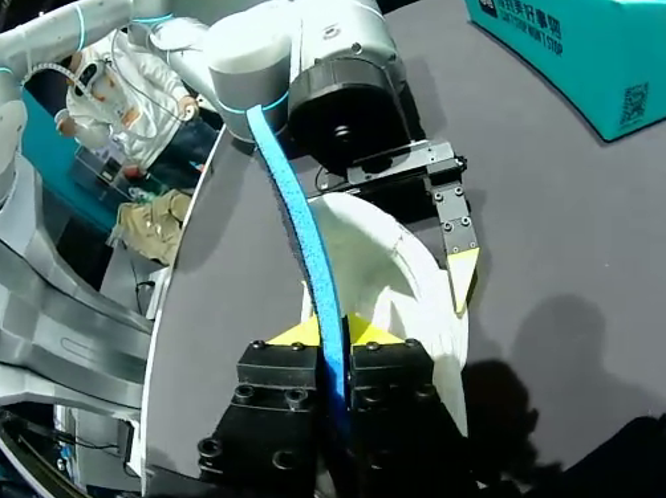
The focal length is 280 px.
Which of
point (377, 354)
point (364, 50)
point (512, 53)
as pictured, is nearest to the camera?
point (377, 354)

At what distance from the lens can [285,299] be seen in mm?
276

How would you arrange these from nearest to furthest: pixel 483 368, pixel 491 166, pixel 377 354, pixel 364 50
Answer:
1. pixel 377 354
2. pixel 483 368
3. pixel 364 50
4. pixel 491 166

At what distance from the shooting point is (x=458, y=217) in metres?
0.163

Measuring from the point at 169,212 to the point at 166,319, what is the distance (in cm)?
150.8

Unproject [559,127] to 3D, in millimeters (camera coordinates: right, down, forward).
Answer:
(221, -109, 188)

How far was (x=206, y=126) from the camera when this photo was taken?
1172mm

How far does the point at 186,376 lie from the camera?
0.989 feet

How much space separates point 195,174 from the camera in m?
1.258

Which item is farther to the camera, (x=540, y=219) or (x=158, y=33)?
(x=158, y=33)

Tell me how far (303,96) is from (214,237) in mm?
327

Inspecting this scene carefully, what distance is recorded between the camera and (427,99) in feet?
0.983

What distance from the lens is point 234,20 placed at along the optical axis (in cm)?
22.1

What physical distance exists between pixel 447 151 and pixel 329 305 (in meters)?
0.130

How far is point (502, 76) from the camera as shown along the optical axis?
0.252 metres

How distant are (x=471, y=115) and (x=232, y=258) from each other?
33.9 cm

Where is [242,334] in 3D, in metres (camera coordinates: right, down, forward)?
(-0.097, 0.094, 0.284)

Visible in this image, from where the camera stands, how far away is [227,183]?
0.474 metres

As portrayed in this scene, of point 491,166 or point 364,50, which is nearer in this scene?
point 364,50

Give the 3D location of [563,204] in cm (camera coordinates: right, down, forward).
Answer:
(18.3, -2.8, 16.7)

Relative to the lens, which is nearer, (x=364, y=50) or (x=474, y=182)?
(x=364, y=50)

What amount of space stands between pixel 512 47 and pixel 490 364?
390 mm

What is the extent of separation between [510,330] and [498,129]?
19.5cm
